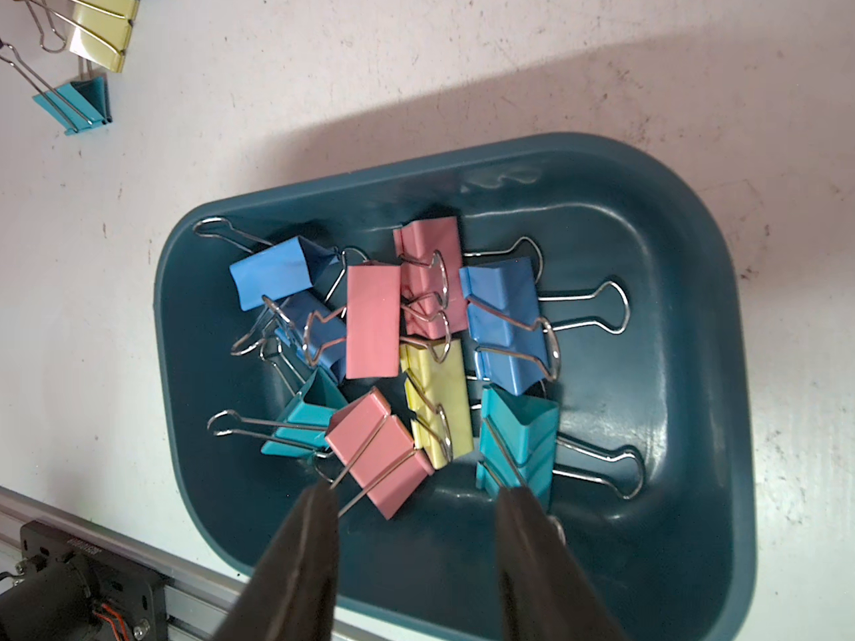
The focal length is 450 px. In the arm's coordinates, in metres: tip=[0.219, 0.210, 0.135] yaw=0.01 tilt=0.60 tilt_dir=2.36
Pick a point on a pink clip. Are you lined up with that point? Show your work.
Pink clip: at (426, 238)
Where the gripper would land, going straight down: (540, 372)
Gap right in the image ≈ -0.052 m
Gap up in the image ≈ 0.055 m
Image right, in the arm's axes = (cos(yaw), sin(yaw)) = (cos(0.01), sin(0.01)) = (1.000, 0.010)
Image up, in the arm's axes = (-sin(yaw), cos(yaw)) = (-0.010, 1.000)
Move = gap right * image right + gap up * image up = -0.052 * (1.000, 0.010) + 0.055 * (-0.010, 1.000) = (-0.053, 0.054) m
Goal = tip + move = (0.219, 0.210) + (-0.053, 0.054) = (0.166, 0.264) m
Length of the move = sqrt((-0.053)^2 + 0.054^2) = 0.076 m
Lined up (within 0.02 m)? 0.076 >= 0.02, so no
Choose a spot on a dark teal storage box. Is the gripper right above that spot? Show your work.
Dark teal storage box: at (652, 388)
Where the gripper would land, going straight down: (540, 372)
Gap right in the image ≈ 0.044 m
Gap up in the image ≈ -0.003 m
Image right, in the arm's axes = (cos(yaw), sin(yaw)) = (cos(0.01), sin(0.01)) = (1.000, 0.010)
Image up, in the arm's axes = (-sin(yaw), cos(yaw)) = (-0.010, 1.000)
Move = gap right * image right + gap up * image up = 0.044 * (1.000, 0.010) + (-0.003) * (-0.010, 1.000) = (0.044, -0.003) m
Goal = tip + move = (0.219, 0.210) + (0.044, -0.003) = (0.263, 0.207) m
Length of the move = sqrt(0.044^2 + (-0.003)^2) = 0.044 m
Lined up (within 0.02 m)? 0.044 >= 0.02, so no
